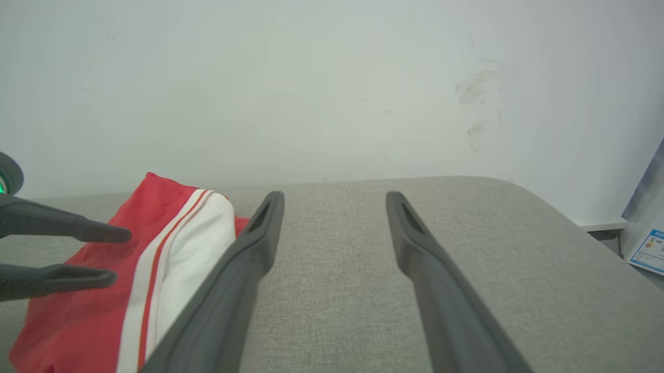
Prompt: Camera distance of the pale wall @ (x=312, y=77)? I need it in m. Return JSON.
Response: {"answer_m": 0.529}

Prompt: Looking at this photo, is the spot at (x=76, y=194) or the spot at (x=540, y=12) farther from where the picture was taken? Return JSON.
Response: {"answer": "spot at (x=76, y=194)"}

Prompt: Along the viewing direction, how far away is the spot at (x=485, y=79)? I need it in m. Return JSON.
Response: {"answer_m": 0.539}

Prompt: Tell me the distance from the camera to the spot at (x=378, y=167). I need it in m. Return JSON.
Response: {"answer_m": 0.629}

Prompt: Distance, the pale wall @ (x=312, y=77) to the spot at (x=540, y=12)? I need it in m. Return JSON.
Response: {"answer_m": 0.476}

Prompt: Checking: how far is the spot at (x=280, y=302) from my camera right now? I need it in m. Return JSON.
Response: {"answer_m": 0.220}

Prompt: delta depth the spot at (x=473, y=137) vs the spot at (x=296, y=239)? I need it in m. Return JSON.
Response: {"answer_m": 0.310}

